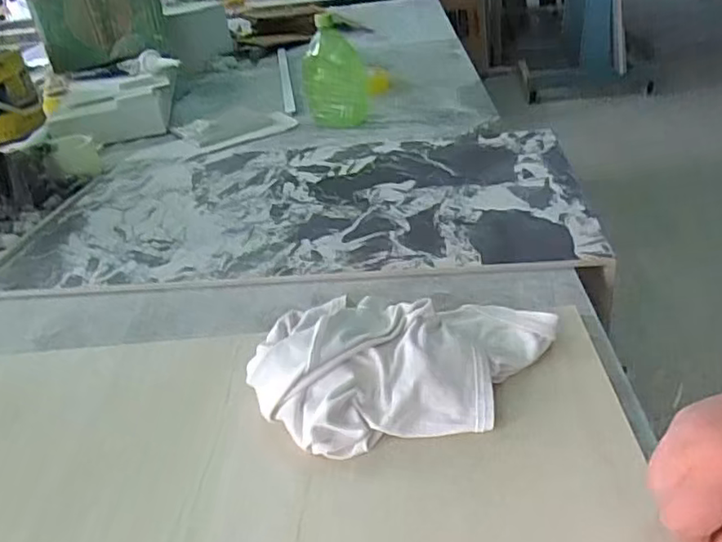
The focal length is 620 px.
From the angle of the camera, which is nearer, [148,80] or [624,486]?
[624,486]

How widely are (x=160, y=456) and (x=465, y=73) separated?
1065 millimetres

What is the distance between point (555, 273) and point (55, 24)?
1.146 m

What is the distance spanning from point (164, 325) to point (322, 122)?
0.600 meters

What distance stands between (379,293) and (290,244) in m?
0.150

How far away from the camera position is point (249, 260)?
73.2 cm

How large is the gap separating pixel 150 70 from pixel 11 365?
80.3 cm

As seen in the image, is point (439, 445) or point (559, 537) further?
point (439, 445)

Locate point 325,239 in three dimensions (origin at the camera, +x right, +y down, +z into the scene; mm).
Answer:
(-42, -38, 751)

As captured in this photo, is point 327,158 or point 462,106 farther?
point 462,106

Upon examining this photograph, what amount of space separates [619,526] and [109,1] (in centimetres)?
133.0

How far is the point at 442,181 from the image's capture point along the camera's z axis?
85.2cm

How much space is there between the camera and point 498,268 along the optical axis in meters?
0.657

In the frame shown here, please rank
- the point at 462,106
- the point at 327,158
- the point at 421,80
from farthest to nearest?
the point at 421,80 > the point at 462,106 > the point at 327,158

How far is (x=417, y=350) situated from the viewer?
0.476 m

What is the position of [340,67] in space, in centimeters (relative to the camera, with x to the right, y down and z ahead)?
(-3.4, -34.9, 106.2)

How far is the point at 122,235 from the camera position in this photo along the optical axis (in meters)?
0.822

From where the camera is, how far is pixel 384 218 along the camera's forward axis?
2.550 feet

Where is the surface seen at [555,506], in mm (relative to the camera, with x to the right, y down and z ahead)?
(129, 156, 408)

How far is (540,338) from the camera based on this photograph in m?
0.521

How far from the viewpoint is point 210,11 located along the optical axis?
1427 millimetres

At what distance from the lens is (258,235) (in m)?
0.777

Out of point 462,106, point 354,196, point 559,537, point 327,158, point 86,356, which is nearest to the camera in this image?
point 559,537
